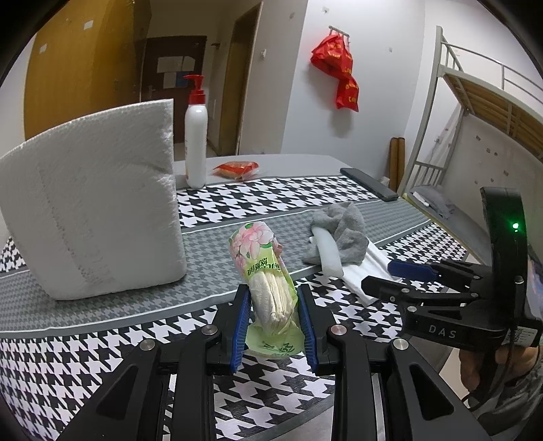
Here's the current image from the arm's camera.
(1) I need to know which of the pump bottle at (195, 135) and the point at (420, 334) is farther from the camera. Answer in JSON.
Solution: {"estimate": "pump bottle at (195, 135)"}
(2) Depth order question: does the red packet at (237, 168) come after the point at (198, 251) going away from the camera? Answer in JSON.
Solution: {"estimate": true}
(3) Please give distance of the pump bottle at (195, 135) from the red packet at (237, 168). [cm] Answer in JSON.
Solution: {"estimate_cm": 11.7}
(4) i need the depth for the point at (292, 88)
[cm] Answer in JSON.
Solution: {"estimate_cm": 111.6}
